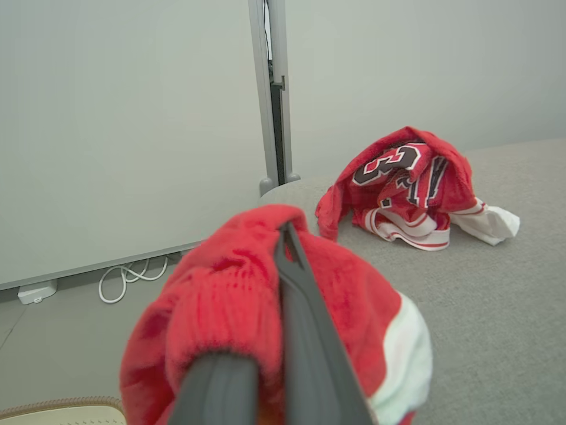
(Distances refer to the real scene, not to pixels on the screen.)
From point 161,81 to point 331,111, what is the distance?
0.41 metres

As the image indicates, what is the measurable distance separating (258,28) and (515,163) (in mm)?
562

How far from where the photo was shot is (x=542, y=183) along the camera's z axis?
16.24 inches

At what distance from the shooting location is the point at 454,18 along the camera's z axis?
0.70 metres

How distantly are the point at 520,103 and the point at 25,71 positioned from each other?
1307 millimetres

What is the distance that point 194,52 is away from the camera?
604mm

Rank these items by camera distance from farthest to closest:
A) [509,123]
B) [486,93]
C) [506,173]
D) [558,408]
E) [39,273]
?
1. [509,123]
2. [486,93]
3. [39,273]
4. [506,173]
5. [558,408]

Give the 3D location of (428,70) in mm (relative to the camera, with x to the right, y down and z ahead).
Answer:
(382, -375, 756)

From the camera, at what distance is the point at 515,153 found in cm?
52.5

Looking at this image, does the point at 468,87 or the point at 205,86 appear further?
the point at 468,87

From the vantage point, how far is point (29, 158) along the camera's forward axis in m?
0.61

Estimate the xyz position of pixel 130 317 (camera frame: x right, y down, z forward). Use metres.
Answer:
(-0.392, 0.269, 0.722)

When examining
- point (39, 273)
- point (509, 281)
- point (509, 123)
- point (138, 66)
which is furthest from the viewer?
point (509, 123)

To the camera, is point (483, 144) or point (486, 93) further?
point (483, 144)

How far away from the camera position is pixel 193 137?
0.69 m

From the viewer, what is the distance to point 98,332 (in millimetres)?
686

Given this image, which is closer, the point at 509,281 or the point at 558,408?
the point at 558,408

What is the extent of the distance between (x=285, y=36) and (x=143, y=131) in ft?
1.27

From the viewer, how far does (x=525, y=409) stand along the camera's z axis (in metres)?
0.19

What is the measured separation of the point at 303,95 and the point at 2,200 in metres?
0.77

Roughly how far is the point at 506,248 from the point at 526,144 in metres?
0.39

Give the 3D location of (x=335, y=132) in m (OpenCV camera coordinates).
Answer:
(0.140, -0.219, 0.787)

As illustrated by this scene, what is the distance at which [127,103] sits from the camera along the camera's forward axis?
61.6 cm
